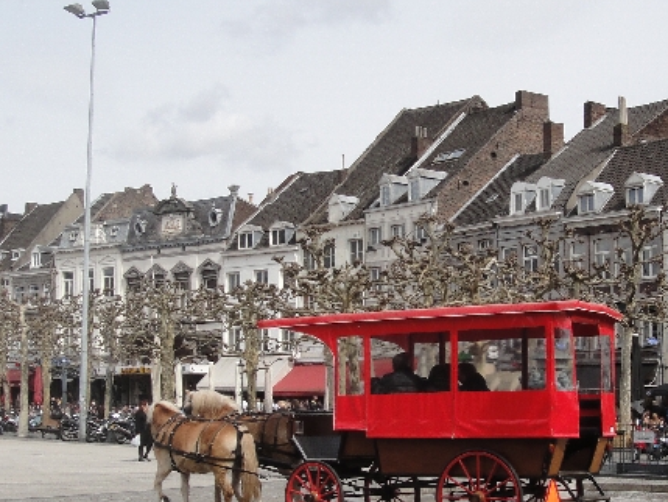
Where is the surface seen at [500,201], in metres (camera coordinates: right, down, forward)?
(8.16, -2.41, 62.12)

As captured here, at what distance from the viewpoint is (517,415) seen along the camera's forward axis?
1375 centimetres

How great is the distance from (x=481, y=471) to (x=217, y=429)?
11.8 feet

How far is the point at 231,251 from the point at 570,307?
60.3m

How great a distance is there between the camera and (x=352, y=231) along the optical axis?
224 ft

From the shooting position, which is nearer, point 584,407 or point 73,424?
point 584,407

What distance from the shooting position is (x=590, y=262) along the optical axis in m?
54.4

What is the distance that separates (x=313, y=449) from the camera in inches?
602

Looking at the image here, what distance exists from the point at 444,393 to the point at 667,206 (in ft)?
130

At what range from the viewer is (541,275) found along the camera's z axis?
3589 centimetres

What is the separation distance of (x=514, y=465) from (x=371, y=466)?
2.02 meters

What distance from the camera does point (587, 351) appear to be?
46.4ft

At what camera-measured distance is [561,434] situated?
44.2ft

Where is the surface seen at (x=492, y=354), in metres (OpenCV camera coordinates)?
(1.78, 1.16, 14.14)

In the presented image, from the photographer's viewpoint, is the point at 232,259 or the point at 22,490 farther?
the point at 232,259

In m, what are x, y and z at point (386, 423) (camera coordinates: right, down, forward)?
(0.61, 1.98, 14.55)

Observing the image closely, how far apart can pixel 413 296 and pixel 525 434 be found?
3119 centimetres

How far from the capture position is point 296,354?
68.5 metres

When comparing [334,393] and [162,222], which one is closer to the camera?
[334,393]

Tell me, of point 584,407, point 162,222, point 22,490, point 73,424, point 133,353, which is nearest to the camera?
point 584,407

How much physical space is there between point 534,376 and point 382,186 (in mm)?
53270

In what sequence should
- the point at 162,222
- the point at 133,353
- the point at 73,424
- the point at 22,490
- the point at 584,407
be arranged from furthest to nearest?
the point at 162,222 → the point at 133,353 → the point at 73,424 → the point at 22,490 → the point at 584,407

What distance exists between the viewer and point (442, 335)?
569 inches
